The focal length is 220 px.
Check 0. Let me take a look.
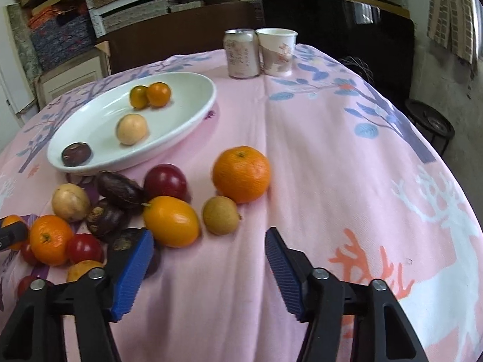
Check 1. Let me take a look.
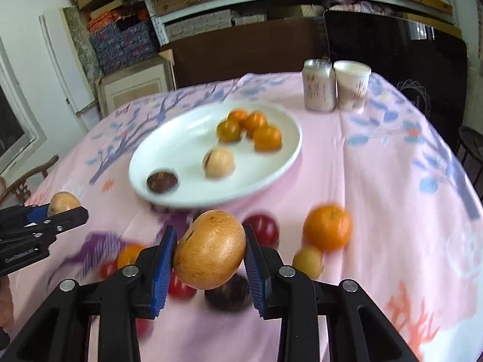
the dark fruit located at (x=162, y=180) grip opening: 3.8 cm.
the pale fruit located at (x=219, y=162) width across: 4.1 cm.
